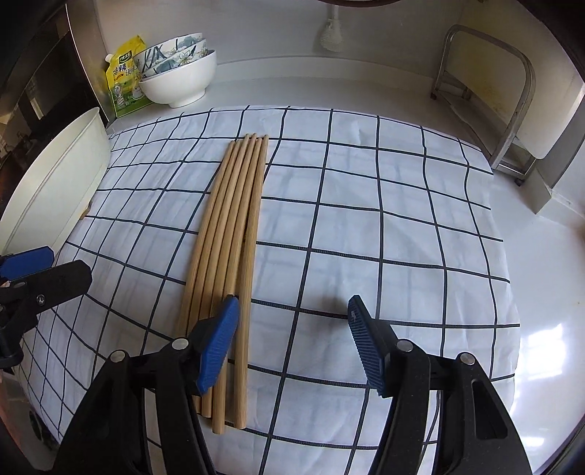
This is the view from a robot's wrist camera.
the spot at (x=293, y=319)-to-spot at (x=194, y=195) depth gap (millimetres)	49
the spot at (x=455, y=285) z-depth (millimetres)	124
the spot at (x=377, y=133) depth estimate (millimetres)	184
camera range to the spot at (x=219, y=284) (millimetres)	132
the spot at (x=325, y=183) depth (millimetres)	173
